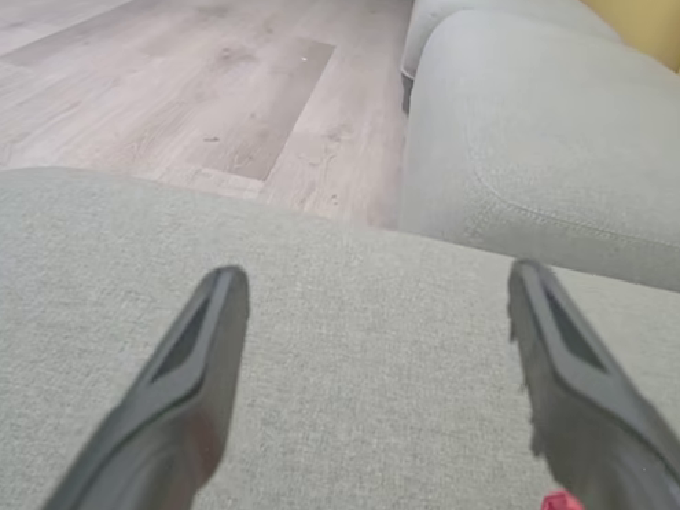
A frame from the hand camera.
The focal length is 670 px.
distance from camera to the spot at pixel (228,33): 226.8 centimetres.
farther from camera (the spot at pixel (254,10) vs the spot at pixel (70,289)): The spot at pixel (254,10).
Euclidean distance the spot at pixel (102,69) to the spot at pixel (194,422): 179.4 centimetres.
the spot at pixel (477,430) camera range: 30.8 centimetres.
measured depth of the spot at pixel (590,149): 76.9 centimetres.
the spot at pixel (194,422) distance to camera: 8.1 centimetres.
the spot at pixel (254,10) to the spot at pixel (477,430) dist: 259.6 centimetres.
